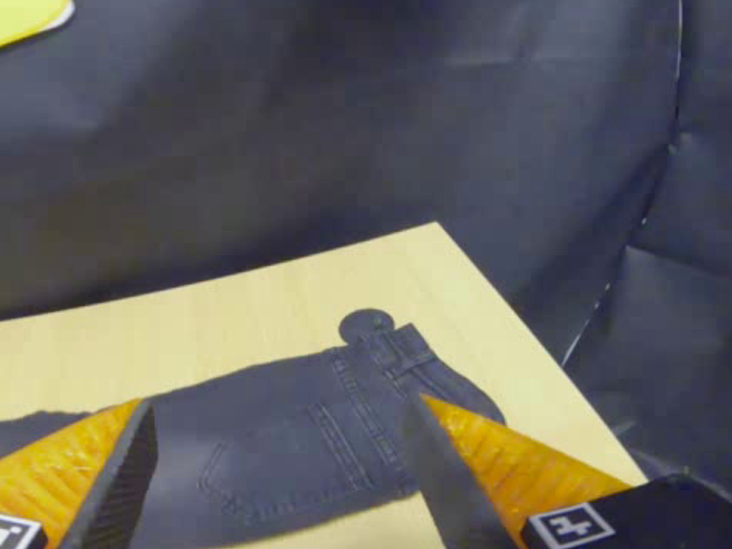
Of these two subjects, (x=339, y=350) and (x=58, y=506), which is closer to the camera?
(x=58, y=506)

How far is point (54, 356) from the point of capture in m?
0.465

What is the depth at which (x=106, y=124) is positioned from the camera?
16.08 inches

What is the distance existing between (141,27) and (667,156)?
690mm

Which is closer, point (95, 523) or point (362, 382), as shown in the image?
point (95, 523)

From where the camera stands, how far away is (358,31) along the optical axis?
1.377 feet

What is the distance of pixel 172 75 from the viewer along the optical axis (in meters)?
0.398

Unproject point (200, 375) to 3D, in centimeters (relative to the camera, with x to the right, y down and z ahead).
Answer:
(-15.2, 11.2, 44.4)

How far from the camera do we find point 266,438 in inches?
13.98

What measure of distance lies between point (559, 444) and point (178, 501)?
280 mm

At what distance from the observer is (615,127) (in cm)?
55.4

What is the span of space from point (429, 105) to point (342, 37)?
0.409 feet

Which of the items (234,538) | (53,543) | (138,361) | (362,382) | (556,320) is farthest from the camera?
(556,320)

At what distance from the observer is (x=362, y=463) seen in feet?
1.088

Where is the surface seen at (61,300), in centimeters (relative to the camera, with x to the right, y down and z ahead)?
(-37.3, 4.9, 53.3)

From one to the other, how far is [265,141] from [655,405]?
2.798 feet

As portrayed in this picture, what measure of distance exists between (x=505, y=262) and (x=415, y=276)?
191 millimetres

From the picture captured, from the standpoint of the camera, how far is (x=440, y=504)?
11.6cm

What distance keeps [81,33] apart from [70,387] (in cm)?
39.9

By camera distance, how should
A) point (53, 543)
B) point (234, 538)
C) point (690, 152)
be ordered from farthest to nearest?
point (690, 152) → point (234, 538) → point (53, 543)

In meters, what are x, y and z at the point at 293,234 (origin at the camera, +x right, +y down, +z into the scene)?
(-0.082, -0.051, 0.558)

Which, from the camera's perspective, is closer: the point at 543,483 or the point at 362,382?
the point at 543,483

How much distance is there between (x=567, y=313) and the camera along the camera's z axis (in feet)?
2.571
